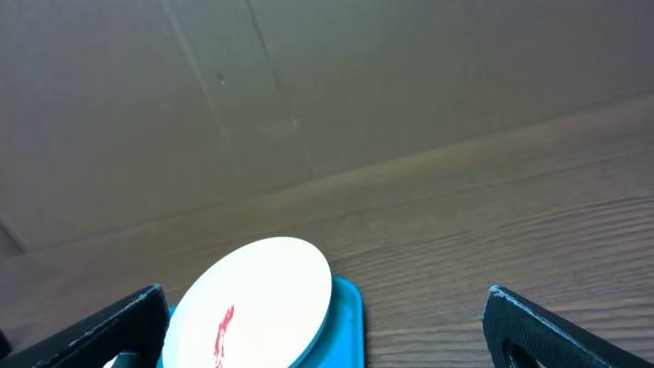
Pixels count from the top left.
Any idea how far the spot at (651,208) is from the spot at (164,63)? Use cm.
72.4 cm
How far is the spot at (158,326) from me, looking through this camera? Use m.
0.090 m
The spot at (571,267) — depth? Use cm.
29.6 cm
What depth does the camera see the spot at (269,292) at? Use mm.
377 mm
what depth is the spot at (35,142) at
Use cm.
71.8 cm
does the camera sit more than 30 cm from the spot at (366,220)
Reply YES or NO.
YES
